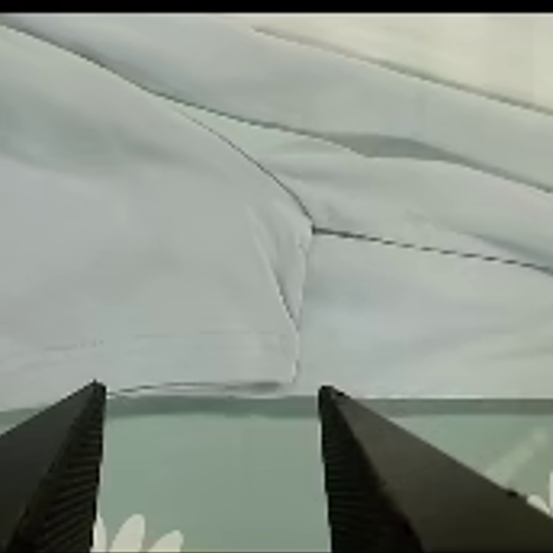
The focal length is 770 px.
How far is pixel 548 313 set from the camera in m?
0.48

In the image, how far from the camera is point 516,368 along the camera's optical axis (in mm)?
461

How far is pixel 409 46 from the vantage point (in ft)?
1.41

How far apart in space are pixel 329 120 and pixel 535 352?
19.1cm

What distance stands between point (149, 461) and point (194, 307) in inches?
2.85

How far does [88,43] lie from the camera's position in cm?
33.4

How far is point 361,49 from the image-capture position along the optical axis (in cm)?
41.3

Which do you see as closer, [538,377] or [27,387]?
[27,387]

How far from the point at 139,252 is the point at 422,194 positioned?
16.9 cm

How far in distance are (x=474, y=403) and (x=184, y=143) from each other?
0.22 m

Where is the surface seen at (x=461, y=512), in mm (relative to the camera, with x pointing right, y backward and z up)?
(19, -80, -24)

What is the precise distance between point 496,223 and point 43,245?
264 mm

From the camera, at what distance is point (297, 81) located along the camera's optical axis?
1.280 ft

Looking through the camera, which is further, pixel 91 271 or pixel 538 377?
pixel 538 377

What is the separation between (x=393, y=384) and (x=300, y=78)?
0.544 feet

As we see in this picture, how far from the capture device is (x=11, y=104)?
0.32 metres

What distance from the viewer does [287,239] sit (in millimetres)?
383

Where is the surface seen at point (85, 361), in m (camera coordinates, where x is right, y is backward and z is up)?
(-0.082, -0.326, -0.037)

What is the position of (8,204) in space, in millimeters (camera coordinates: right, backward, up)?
(-110, -313, 30)

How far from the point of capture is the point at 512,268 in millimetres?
462
